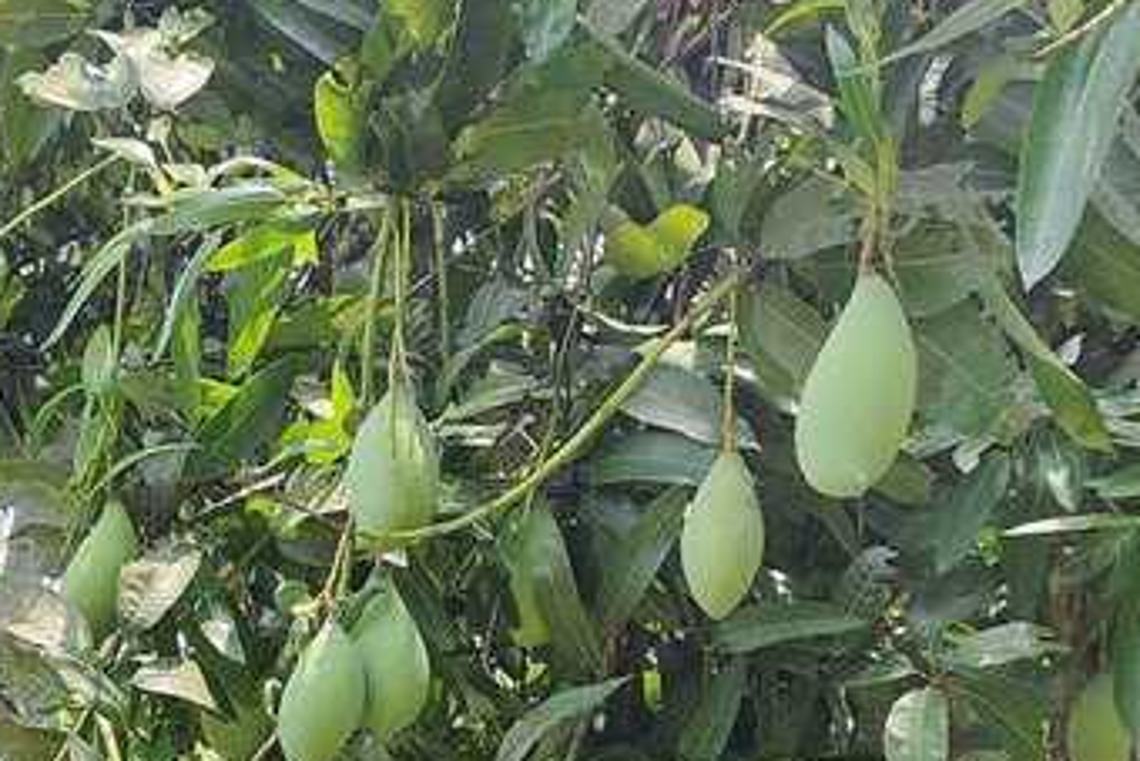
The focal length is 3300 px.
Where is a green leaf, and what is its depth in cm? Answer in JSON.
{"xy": [1074, 139], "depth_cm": 189.2}
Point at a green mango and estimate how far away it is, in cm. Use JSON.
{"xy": [860, 393], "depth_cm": 207.3}
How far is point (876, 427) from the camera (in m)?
2.076
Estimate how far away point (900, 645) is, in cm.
268.1
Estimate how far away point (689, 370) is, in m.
2.486
